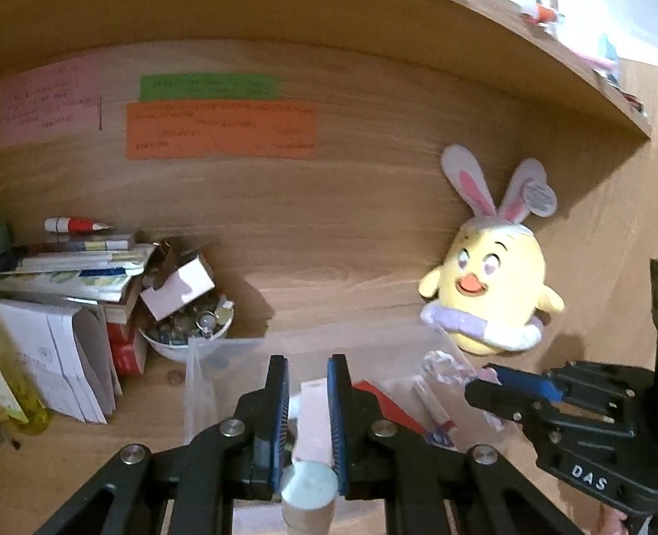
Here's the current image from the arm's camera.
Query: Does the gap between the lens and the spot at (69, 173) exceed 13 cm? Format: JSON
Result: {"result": true}
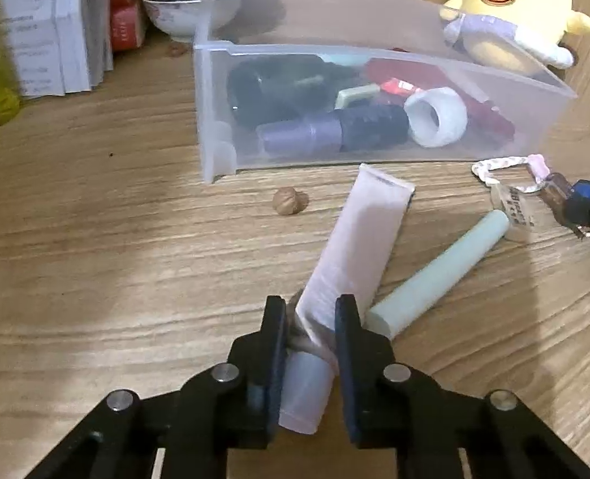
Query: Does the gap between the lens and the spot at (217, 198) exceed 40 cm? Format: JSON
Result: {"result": false}
